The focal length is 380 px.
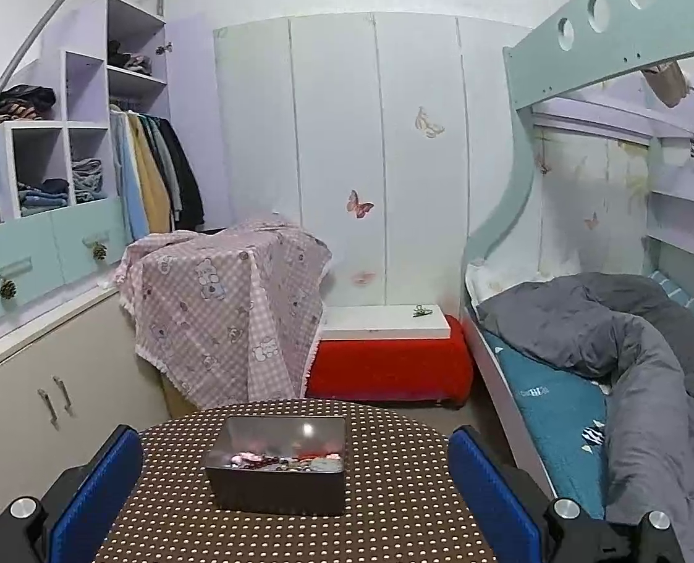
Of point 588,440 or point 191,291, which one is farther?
point 191,291

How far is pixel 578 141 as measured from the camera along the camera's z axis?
5.146ft

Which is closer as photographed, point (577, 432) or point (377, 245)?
point (577, 432)

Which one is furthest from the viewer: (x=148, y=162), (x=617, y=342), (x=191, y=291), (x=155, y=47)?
(x=155, y=47)

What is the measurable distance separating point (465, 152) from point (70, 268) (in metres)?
1.662

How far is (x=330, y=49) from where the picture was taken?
1.556 m

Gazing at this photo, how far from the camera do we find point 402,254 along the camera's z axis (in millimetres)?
1813

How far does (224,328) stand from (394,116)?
1.201m

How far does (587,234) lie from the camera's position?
168.6 centimetres

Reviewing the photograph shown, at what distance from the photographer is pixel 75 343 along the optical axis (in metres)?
0.857

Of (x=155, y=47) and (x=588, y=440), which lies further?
(x=155, y=47)

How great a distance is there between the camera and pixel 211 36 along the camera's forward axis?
1.480 metres

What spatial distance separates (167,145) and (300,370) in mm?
1113

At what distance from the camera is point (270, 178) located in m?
1.744

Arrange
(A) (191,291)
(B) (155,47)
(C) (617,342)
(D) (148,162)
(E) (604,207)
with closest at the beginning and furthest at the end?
(C) (617,342) → (A) (191,291) → (D) (148,162) → (B) (155,47) → (E) (604,207)

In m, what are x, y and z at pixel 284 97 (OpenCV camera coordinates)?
(-0.264, -0.874, 1.631)

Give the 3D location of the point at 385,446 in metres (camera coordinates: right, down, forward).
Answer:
(0.053, 0.205, 0.449)

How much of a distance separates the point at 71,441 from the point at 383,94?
1800mm

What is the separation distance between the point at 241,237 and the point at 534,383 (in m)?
1.109

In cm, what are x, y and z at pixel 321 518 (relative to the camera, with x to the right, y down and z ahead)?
(-2.0, 24.3, 33.8)

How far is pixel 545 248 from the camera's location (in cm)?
173.0

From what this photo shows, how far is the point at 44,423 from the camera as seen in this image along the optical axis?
68.7 cm

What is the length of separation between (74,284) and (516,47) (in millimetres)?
1961
